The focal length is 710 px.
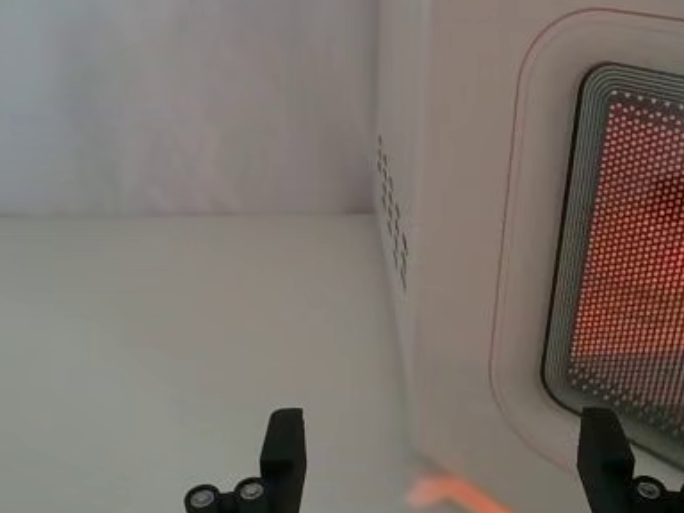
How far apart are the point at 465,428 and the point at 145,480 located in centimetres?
14.3

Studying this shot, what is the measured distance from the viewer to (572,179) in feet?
0.831

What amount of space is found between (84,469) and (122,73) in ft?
0.982

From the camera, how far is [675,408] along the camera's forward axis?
0.253m

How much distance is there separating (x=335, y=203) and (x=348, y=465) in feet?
0.899

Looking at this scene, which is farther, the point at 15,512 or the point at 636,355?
the point at 15,512

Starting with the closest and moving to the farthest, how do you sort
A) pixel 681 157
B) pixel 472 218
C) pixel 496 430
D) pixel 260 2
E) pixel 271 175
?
pixel 681 157 → pixel 472 218 → pixel 496 430 → pixel 260 2 → pixel 271 175

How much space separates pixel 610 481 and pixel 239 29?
428 millimetres

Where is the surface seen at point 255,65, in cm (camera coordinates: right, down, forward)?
(-6.4, -14.2, 51.9)

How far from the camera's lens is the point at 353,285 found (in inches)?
18.75

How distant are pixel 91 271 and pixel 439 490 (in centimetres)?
29.3

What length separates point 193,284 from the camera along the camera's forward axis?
0.482m

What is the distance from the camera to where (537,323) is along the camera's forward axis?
0.916 ft

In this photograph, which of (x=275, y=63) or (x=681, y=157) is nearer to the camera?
(x=681, y=157)

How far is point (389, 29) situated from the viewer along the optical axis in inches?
17.17

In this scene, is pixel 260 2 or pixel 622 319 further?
pixel 260 2

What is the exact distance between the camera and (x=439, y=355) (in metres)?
0.287

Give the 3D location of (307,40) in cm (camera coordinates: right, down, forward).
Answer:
(-2.5, -15.9, 51.0)

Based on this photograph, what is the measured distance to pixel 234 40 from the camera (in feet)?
1.675

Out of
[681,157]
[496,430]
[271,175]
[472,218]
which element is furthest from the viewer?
[271,175]

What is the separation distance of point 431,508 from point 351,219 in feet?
0.959

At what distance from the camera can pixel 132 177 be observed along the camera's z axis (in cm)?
56.0

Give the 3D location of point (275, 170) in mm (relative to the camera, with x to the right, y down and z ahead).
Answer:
(-52, -68, 558)
